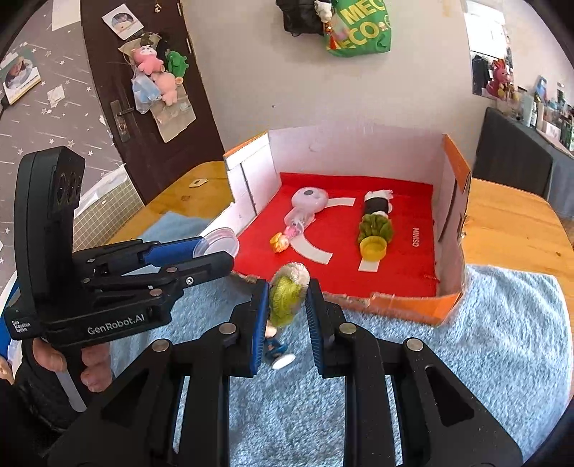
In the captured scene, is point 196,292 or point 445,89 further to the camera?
point 445,89

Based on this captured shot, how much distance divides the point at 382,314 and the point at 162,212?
19.21 inches

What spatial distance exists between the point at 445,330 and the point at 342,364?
0.523 feet

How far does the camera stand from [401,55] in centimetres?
75.7

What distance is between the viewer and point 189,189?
52.2 cm

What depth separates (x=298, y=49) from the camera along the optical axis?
0.955 metres

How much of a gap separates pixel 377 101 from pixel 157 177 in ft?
4.516

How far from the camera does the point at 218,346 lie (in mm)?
64

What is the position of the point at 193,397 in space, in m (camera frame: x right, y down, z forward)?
(-0.024, 0.044, 0.042)

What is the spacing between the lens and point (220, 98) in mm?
1384

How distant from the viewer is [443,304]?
5.02 inches

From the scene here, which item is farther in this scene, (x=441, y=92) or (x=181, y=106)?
(x=181, y=106)

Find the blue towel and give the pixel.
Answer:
[502,341]

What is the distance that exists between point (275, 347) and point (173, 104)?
148.9cm

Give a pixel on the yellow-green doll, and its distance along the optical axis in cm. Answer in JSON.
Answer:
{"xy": [285, 292], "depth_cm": 10.5}

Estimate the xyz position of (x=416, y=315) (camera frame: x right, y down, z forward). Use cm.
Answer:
(10.8, 7.0, 14.9)

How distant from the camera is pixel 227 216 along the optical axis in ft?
0.967

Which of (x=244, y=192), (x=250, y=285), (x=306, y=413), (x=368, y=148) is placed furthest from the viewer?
(x=244, y=192)

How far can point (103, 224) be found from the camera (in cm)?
85.7
